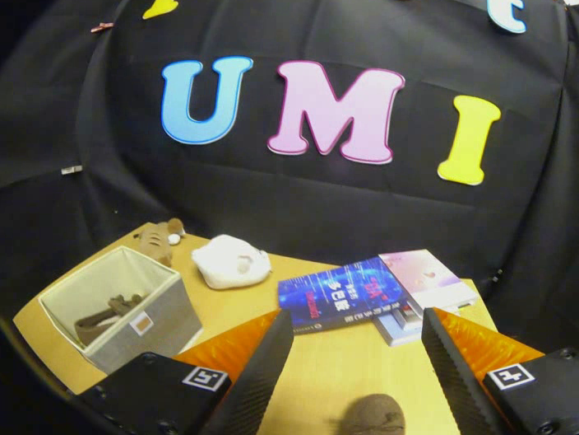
Answer this for the image: the worktop at pixel (330, 384) closer to the camera than the spot at (308, 39)? Yes
I'm wondering how far the worktop at pixel (330, 384) is from the spot at (308, 39). Give it in centimeters. 93.3 cm
Tell me how far into the scene the spot at (245, 216) sits, measured from the camera. Give it in centimeters. 87.6 cm
Are the camera and the spot at (268, 111) separated by more than 90 cm? No
How far back from the lens is the spot at (567, 246)? Give it in centimeters. 51.9 cm
need distance the spot at (245, 216) to the spot at (144, 205)
Give it in centimeters. 46.9 cm
Estimate the distance from the camera to the spot at (467, 18). Give it in centimeters. 45.4 cm
